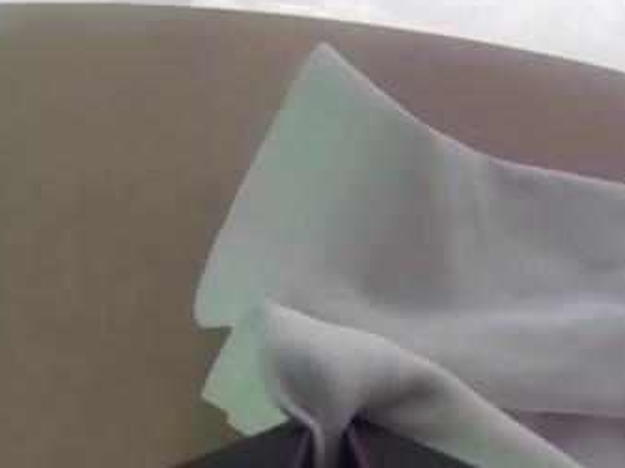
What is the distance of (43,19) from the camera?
13.38 inches

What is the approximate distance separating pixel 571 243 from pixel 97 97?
24.9cm

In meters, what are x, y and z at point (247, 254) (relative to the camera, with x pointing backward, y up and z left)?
(-0.253, -0.008, 0.026)

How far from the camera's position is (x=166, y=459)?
230 mm

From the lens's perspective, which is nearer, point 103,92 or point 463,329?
point 463,329

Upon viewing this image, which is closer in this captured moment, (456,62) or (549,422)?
(549,422)

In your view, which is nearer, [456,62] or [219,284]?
[219,284]

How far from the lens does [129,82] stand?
322 mm

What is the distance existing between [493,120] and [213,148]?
155 mm

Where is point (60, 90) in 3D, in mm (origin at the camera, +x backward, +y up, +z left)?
(-313, 76, 131)

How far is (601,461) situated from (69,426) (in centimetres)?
22.5

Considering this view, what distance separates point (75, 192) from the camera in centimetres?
28.4

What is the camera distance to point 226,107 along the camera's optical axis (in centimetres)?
32.2

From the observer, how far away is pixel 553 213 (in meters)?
0.305

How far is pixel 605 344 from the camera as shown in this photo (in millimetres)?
257

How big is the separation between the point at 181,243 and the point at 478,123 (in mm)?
173

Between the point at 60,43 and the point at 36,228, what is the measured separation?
121 mm

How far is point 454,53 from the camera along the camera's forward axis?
0.370m

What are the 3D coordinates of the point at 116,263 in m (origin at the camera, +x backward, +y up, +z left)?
(-0.269, -0.012, 0.085)

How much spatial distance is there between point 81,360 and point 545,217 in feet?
0.737

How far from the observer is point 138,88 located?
0.321m
